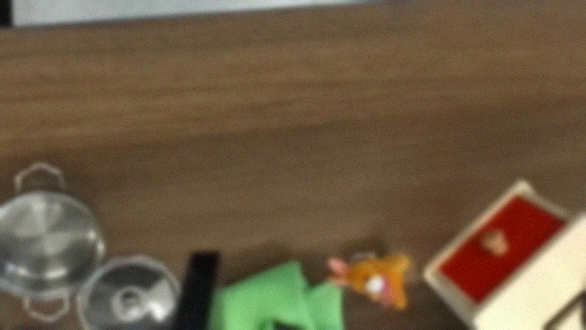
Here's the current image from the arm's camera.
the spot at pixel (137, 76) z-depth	58.8 cm
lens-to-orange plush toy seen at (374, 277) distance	67.2 cm
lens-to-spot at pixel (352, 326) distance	72.1 cm
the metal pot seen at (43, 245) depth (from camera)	60.6 cm
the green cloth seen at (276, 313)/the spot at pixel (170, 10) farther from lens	The spot at pixel (170, 10)
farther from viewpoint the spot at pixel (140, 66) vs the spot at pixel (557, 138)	The spot at pixel (557, 138)
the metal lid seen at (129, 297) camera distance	64.0 cm
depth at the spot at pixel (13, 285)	58.9 cm
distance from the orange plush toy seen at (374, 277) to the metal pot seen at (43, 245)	31.8 cm
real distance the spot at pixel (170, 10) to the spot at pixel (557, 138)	80.5 cm
